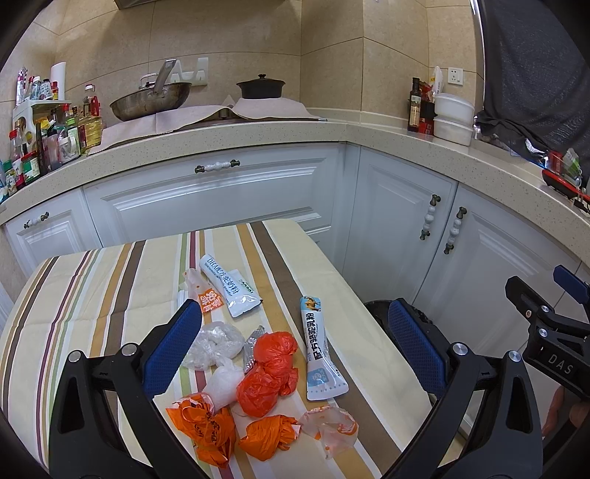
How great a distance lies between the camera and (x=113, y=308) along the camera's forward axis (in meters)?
0.276

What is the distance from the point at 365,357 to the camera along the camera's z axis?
0.243 meters

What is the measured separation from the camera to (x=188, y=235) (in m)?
0.472

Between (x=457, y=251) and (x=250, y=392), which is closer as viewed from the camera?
(x=250, y=392)

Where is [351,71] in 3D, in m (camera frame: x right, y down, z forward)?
(0.214, -0.647, 0.690)

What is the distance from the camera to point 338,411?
14.8cm

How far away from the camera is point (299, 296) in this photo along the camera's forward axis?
0.333 metres

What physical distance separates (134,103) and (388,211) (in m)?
0.851

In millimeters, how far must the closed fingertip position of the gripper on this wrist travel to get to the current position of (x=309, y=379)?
147

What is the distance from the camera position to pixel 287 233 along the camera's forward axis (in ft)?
1.610

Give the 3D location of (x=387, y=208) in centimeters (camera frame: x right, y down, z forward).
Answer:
(26.4, -8.5, 61.9)

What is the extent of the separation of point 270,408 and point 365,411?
101 millimetres

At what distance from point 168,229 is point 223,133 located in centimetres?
30.0

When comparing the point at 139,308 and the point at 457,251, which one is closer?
the point at 139,308

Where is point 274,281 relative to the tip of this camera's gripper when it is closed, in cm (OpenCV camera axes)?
(-3.4, 3.5, 22.9)

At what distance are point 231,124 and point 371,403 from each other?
61.3 centimetres

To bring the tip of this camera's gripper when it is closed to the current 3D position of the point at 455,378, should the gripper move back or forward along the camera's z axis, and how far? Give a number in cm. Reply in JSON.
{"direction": "back", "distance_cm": 8.2}

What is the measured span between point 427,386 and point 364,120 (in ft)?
2.843

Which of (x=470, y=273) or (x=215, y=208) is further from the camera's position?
(x=215, y=208)

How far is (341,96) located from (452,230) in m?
0.701

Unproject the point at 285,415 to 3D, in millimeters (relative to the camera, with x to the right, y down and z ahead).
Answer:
(-11, 182, 182)

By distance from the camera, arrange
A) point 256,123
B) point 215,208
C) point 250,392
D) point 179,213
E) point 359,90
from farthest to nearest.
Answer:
point 359,90 > point 215,208 > point 179,213 > point 256,123 > point 250,392

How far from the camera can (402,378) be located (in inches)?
8.33

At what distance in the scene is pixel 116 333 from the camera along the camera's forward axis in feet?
0.780

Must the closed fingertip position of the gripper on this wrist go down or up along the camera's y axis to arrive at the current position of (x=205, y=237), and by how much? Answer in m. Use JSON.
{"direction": "up", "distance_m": 0.036}

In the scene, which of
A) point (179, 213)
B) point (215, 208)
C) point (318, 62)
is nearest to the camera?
point (179, 213)

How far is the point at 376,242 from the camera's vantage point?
69.7cm
